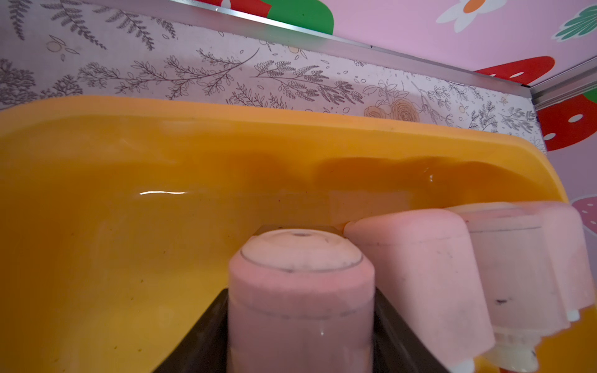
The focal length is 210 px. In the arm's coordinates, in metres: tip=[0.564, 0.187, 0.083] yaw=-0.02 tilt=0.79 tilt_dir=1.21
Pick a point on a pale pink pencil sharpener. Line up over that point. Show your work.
Pale pink pencil sharpener: at (300, 281)
Spot straight below the gripper: (296, 302)
Offset right in the image ≈ -0.011 m
Offset up in the image ≈ 0.015 m
Image right, in the arm's axes = (cos(yaw), sin(yaw)) = (cos(-0.02), sin(-0.02)) = (1.000, -0.020)
Image up, in the arm's axes = (-sin(yaw), cos(yaw)) = (0.020, 1.000)
Move = offset right * image right + offset up * image up = -0.011 * (1.000, -0.020) + 0.015 * (0.020, 1.000) = (-0.011, 0.015) m
Target = tip + move = (0.564, 0.187) + (-0.011, 0.015) = (0.553, 0.202) m
Distance to move = sqrt((-0.011)^2 + 0.015^2) = 0.019 m
Lined up before the move (within 0.02 m)? 0.019 < 0.02, so yes
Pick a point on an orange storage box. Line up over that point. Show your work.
Orange storage box: at (96, 226)
Spot straight below the gripper: (296, 302)
Offset right in the image ≈ -0.107 m
Offset up in the image ≈ 0.033 m
Image right, in the arm's axes = (cos(yaw), sin(yaw)) = (cos(-0.02), sin(-0.02)) = (1.000, -0.020)
Image up, in the arm's axes = (-sin(yaw), cos(yaw)) = (0.020, 1.000)
Move = offset right * image right + offset up * image up = -0.107 * (1.000, -0.020) + 0.033 * (0.020, 1.000) = (-0.106, 0.035) m
Target = tip + move = (0.564, 0.187) + (-0.106, 0.035) = (0.458, 0.222) m
Distance to move = sqrt((-0.106)^2 + 0.035^2) = 0.112 m
Lined up before the move (within 0.02 m)? 0.112 >= 0.02, so no
